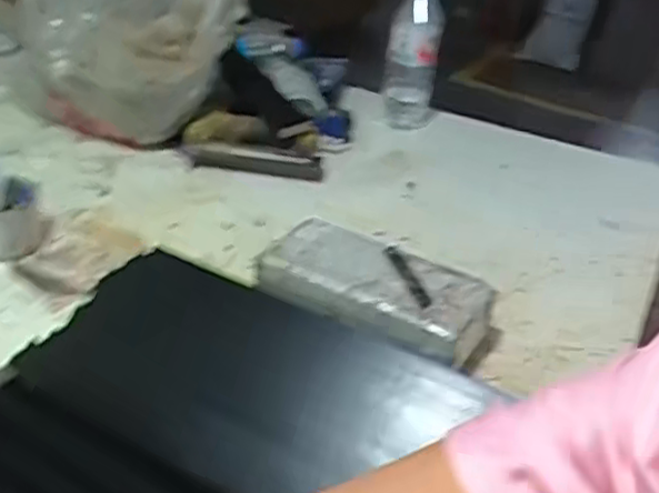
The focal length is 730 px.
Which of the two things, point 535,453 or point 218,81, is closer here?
point 535,453

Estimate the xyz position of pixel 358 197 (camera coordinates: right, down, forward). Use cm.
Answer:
(3.8, -6.6, 96.9)

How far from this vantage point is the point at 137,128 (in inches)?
40.03

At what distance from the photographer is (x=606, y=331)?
2.445ft

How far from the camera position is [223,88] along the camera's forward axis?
1179 mm

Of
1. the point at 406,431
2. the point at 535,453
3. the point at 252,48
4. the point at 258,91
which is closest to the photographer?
the point at 535,453

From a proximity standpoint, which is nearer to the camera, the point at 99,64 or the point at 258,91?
the point at 99,64

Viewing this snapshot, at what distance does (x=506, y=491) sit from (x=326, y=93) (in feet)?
3.319

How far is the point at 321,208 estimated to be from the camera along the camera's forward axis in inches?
37.38

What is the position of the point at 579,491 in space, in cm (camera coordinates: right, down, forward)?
(10.2, 10.0, 29.9)

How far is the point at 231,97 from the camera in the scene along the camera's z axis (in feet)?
3.921

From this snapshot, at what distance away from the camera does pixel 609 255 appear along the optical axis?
0.845 metres

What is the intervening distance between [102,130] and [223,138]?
177 mm

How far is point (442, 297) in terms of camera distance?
648 mm

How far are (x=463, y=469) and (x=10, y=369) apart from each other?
376mm

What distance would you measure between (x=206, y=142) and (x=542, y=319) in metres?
0.499

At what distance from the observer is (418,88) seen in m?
1.206

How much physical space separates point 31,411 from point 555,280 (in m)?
0.565

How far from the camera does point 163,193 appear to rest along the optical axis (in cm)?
89.6

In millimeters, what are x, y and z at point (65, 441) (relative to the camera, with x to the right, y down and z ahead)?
(-177, 131, 484)

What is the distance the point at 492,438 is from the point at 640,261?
0.596 m

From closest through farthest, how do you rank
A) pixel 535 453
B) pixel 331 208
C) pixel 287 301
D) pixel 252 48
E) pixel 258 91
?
pixel 535 453
pixel 287 301
pixel 331 208
pixel 258 91
pixel 252 48
